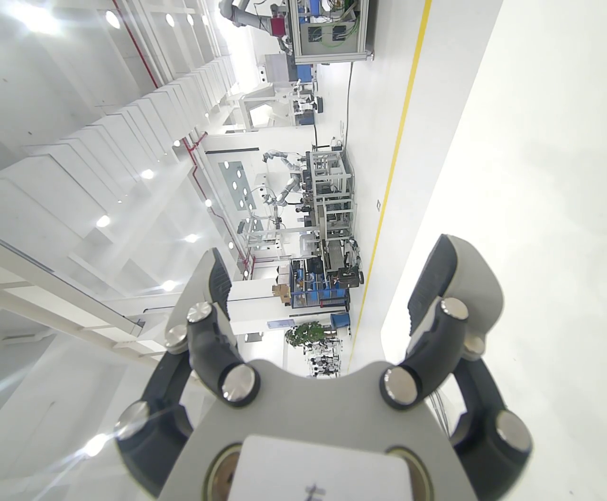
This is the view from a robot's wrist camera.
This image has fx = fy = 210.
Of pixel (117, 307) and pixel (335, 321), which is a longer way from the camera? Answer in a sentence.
Of pixel (117, 307) and pixel (335, 321), the more distant from the viewpoint is pixel (335, 321).
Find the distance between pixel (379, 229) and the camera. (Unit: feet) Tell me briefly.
The z-distance from the camera to pixel (379, 229) is 9.5 ft.
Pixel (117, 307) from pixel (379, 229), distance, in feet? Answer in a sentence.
The vector from pixel (117, 307) to pixel (379, 229) has a length of 13.7 ft.
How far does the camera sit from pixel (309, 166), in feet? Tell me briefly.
From the lens, pixel (309, 166) is about 13.8 ft away.
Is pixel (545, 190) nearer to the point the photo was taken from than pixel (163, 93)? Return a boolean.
True
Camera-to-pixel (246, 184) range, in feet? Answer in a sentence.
Seen from the camera, pixel (246, 184) lies at a depth of 20.7 ft.
